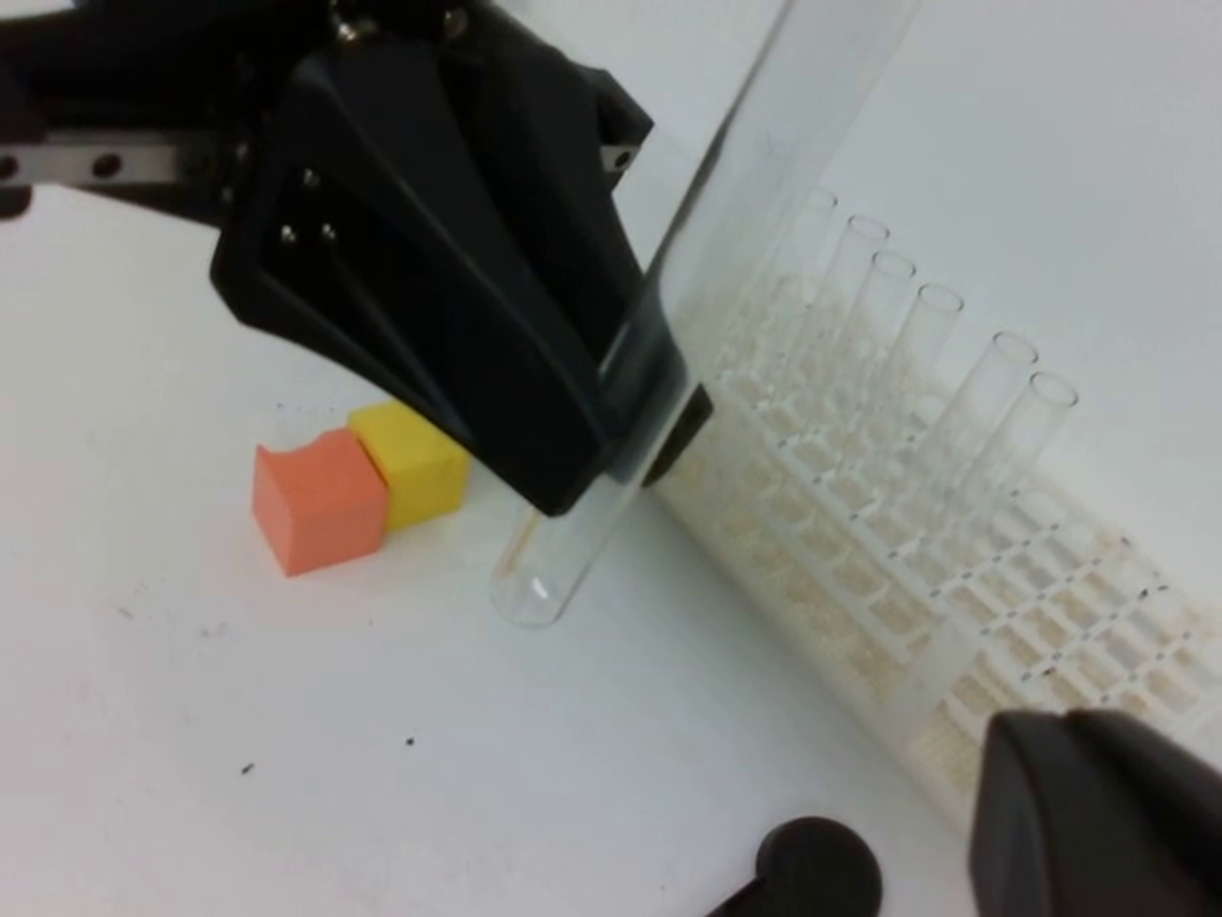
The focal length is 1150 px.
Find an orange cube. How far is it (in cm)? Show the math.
Location: (319, 491)
Endpoints: (257, 516), (382, 482)
Size in the image = √((382 − 257)² + (516 − 482)²) = 130 px
True size ≈ 4.6 cm
Distance from the camera = focal length × true size / size in the image = 1150 × 4.6 / 130 = 40.7 cm
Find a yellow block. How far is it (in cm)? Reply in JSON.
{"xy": [422, 463], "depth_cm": 41.7}
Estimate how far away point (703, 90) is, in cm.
66.4
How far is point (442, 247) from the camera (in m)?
0.17
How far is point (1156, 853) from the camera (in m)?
0.09
